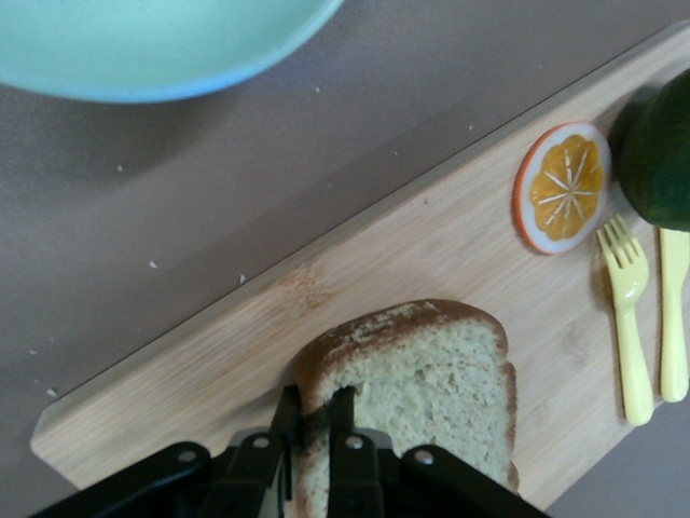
The z-distance from the camera to the surface at column 142, row 475 is 0.10 m.
The distance separating the surface at column 634, row 272 and the wooden board at column 325, row 271 is roughly 0.17 m.
Looking at the surface at column 437, row 451 and the surface at column 430, row 181, the one further back is the surface at column 430, row 181.
From the viewpoint of this photo, the surface at column 170, row 206 is 0.14 m away.
Measured from the camera, the wooden board at column 325, row 271 is 0.15 m away.
The z-distance from the camera to the surface at column 455, row 353 is 0.16 m.
The picture puts the surface at column 633, row 263 at a depth of 0.21 m.
